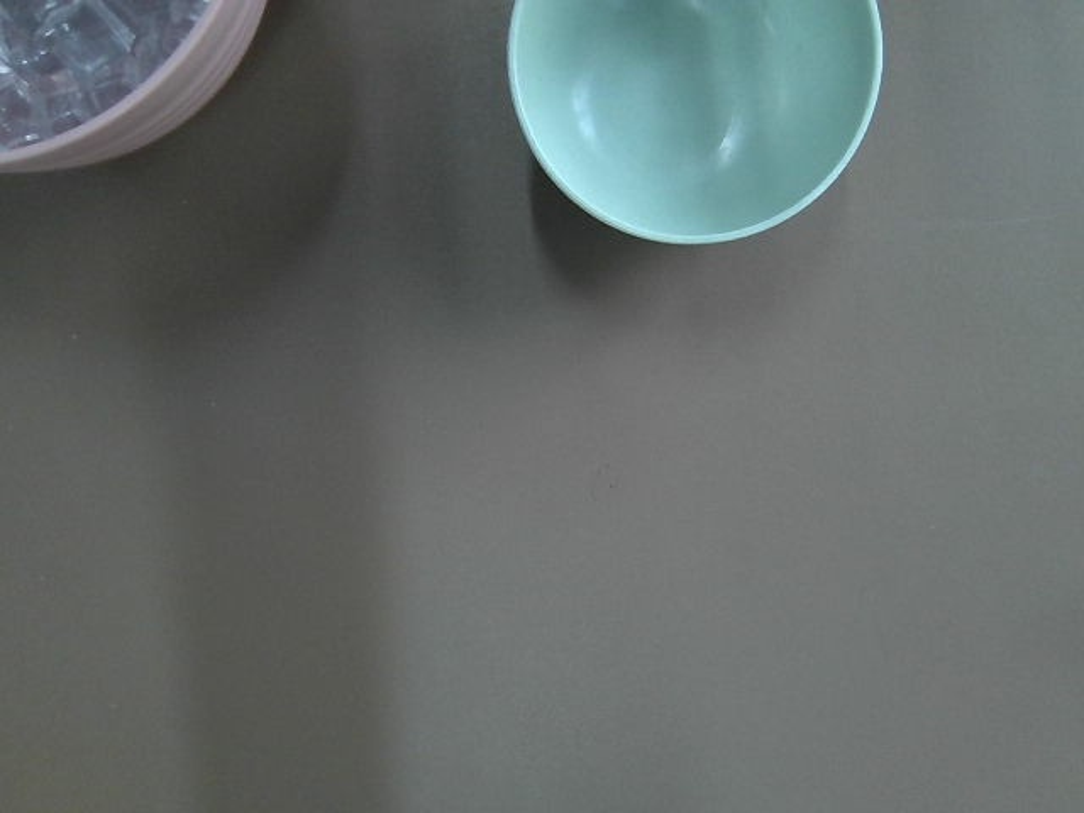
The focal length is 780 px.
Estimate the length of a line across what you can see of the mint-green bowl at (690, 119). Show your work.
Physical size ≈ 12.7 cm
Opposite edges: (520, 121), (868, 121)
Size in the image = 868 − 520 = 348 px
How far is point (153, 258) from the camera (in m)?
0.340
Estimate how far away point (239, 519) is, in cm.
34.8
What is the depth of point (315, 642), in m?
0.352
